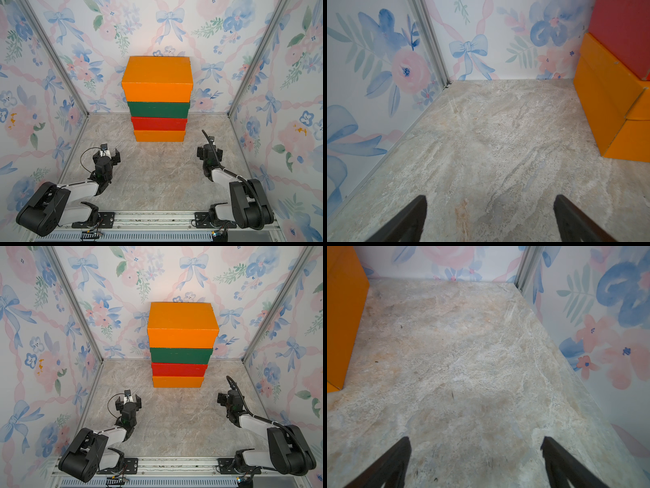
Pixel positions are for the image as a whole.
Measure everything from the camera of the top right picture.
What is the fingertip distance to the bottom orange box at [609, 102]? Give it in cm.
22.2 cm

